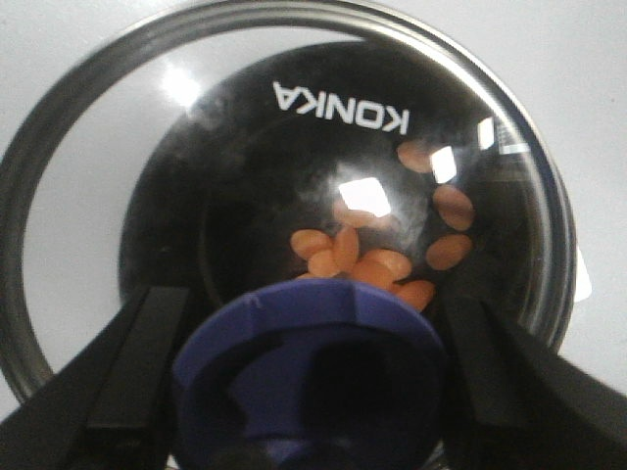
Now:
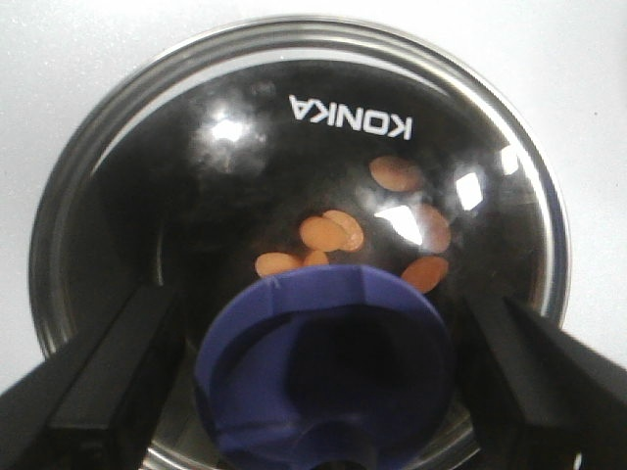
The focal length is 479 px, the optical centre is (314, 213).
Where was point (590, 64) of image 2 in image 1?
[606, 54]
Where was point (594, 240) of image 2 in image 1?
[613, 223]
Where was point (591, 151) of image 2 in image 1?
[609, 137]
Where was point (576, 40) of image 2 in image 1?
[592, 32]
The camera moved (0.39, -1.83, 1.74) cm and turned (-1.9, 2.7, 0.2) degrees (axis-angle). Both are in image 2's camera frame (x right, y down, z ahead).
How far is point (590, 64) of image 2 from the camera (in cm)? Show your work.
In image 1: (606, 54)
Lens distortion: small
With the camera's turn undone = (606, 54) rotated by (1.9, -2.7, -0.2) degrees = (578, 40)
Parallax in y = 40 - 64 = -24 px
Pixels from centre = 40 - 213 = -173 px
Depth = (focal length * move down - pixels from centre * move ahead) / parallax = (479 * (-1.83) - (-173) * 1.74) / (-24) = (-876.57 - (-301.02)) / (-24) = -575.55 / (-24) = 24.0 cm
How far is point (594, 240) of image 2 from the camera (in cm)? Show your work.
In image 1: (613, 223)
Lens distortion: small
With the camera's turn undone = (613, 223) rotated by (1.9, -2.7, -0.2) degrees = (582, 206)
Parallax in y = 206 - 240 = -34 px
Pixels from centre = 206 - 213 = -7 px
Depth = (focal length * move down - pixels from centre * move ahead) / parallax = (479 * (-1.83) - (-7) * 1.74) / (-34) = (-876.57 - (-12.18)) / (-34) = -864.39 / (-34) = 25.4 cm
